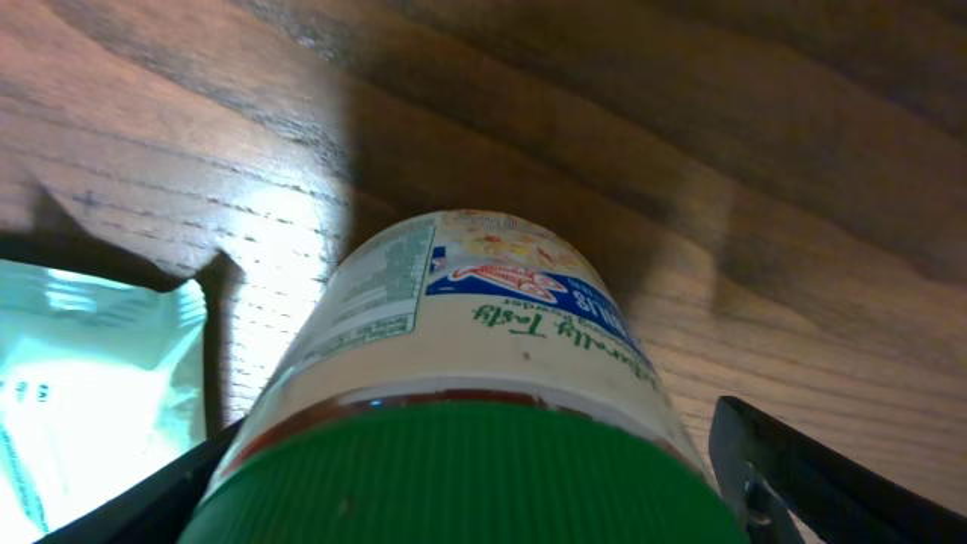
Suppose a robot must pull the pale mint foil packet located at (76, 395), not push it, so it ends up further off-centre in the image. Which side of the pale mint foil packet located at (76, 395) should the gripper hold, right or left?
left
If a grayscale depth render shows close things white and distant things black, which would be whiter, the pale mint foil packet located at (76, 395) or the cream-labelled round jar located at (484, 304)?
the cream-labelled round jar
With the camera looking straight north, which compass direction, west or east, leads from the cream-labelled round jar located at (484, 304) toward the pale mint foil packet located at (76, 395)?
west
